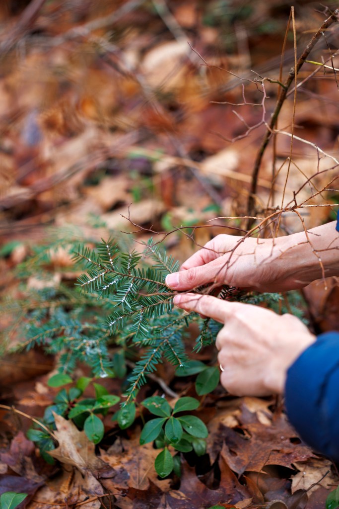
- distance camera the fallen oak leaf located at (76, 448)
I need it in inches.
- approximately 24.2 inches
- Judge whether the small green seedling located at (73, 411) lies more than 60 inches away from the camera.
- no
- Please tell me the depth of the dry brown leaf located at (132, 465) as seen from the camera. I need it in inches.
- approximately 24.5 inches
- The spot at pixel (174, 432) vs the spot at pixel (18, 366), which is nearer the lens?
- the spot at pixel (174, 432)
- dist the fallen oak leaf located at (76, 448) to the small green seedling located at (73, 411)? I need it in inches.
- approximately 1.7 inches
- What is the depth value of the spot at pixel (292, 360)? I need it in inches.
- approximately 17.0 inches
